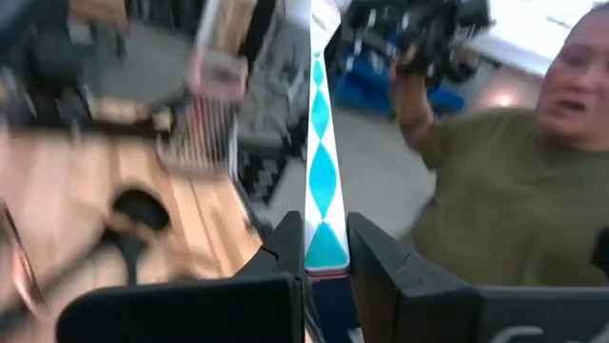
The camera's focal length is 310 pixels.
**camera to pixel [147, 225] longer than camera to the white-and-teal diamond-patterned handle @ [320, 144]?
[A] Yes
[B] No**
[A] Yes

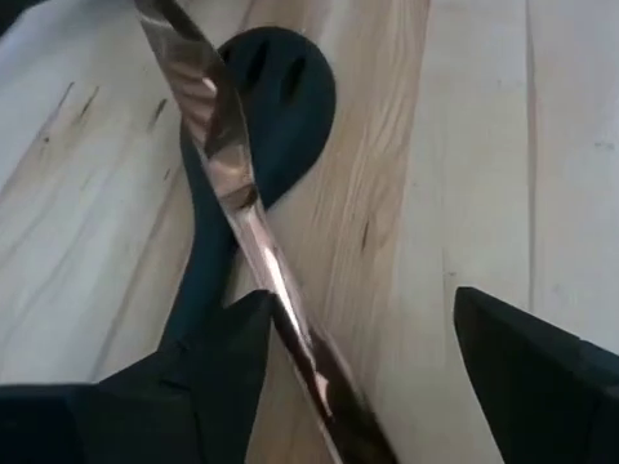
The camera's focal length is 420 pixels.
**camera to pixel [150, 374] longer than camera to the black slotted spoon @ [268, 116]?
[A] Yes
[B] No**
[B] No

